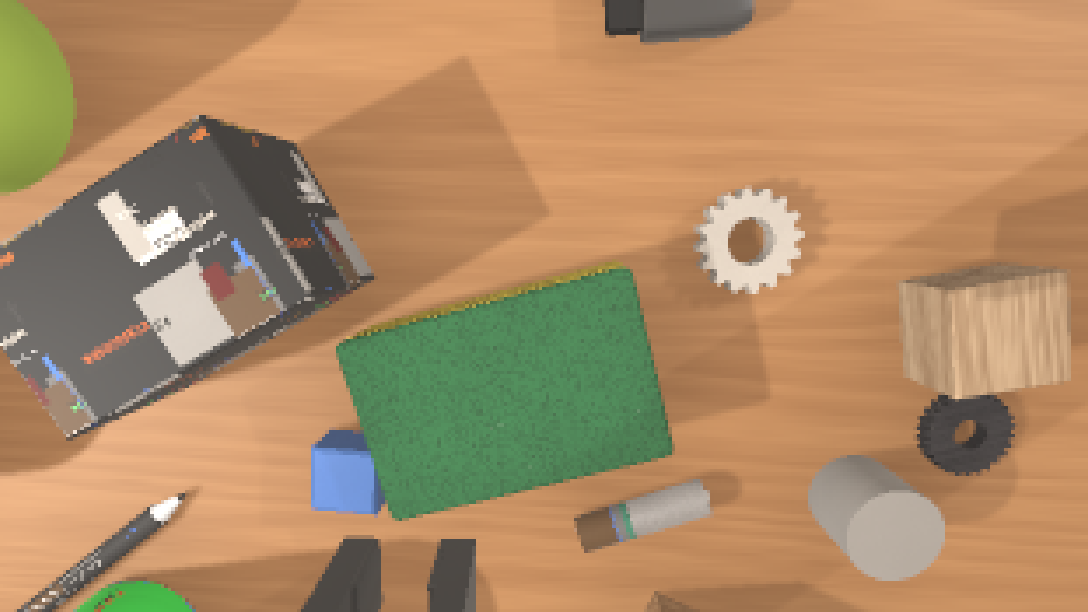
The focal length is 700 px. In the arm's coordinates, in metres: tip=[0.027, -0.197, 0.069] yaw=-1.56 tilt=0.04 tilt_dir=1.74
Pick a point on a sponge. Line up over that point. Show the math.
Sponge: at (509, 393)
Where the gripper would land: (485, 396)
Gap right in the image ≈ 0.007 m
Gap up in the image ≈ 0.002 m
Image right, in the arm's axes = (cos(yaw), sin(yaw)) = (cos(-1.56), sin(-1.56)) = (0.011, -1.000)
Image up, in the arm's axes = (-sin(yaw), cos(yaw)) = (1.000, 0.011)
Move = gap right × image right + gap up × image up = 0.007 × (0.011, -1.000) + 0.002 × (1.000, 0.011) = (0.002, -0.007) m
New position = tip + move = (0.027, -0.197) + (0.002, -0.007) = (0.029, -0.204) m
Distance to move = √(0.002² + (-0.007)²) = 0.007 m
Lined up already (within 0.02 m)? 0.007 < 0.02, so yes
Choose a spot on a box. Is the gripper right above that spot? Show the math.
Box: at (162, 271)
Where the gripper would land: (485, 396)
Gap right in the image ≈ -0.086 m
Gap up in the image ≈ 0.041 m
Image right, in the arm's axes = (cos(yaw), sin(yaw)) = (cos(-1.56), sin(-1.56)) = (0.011, -1.000)
Image up, in the arm's axes = (-sin(yaw), cos(yaw)) = (1.000, 0.011)
Move = gap right × image right + gap up × image up = -0.086 × (0.011, -1.000) + 0.041 × (1.000, 0.011) = (0.040, 0.086) m
New position = tip + move = (0.027, -0.197) + (0.040, 0.086) = (0.067, -0.111) m
Distance to move = √(0.040² + 0.086²) = 0.095 m
Lined up (within 0.02 m)? 0.095 ≥ 0.02, so no
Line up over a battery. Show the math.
Battery: at (641, 515)
Where the gripper would land: (485, 396)
Gap right in the image ≈ 0.055 m
Gap up in the image ≈ -0.051 m
Image right, in the arm's axes = (cos(yaw), sin(yaw)) = (cos(-1.56), sin(-1.56)) = (0.011, -1.000)
Image up, in the arm's axes = (-sin(yaw), cos(yaw)) = (1.000, 0.011)
Move = gap right × image right + gap up × image up = 0.055 × (0.011, -1.000) + (-0.051) × (1.000, 0.011) = (-0.050, -0.056) m
New position = tip + move = (0.027, -0.197) + (-0.050, -0.056) = (-0.023, -0.253) m
Distance to move = √((-0.050)² + (-0.056)²) = 0.075 m
Lined up already (within 0.02 m)? 0.075 ≥ 0.02, so no
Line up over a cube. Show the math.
Cube: at (344, 473)
Where the gripper would land: (485, 396)
Gap right in the image ≈ -0.052 m
Gap up in the image ≈ -0.033 m
Image right, in the arm's axes = (cos(yaw), sin(yaw)) = (cos(-1.56), sin(-1.56)) = (0.011, -1.000)
Image up, in the arm's axes = (-sin(yaw), cos(yaw)) = (1.000, 0.011)
Move = gap right × image right + gap up × image up = -0.052 × (0.011, -1.000) + (-0.033) × (1.000, 0.011) = (-0.034, 0.052) m
New position = tip + move = (0.027, -0.197) + (-0.034, 0.052) = (-0.007, -0.145) m
Distance to move = √((-0.034)² + 0.052²) = 0.062 m
Lined up already (within 0.02 m)? 0.062 ≥ 0.02, so no
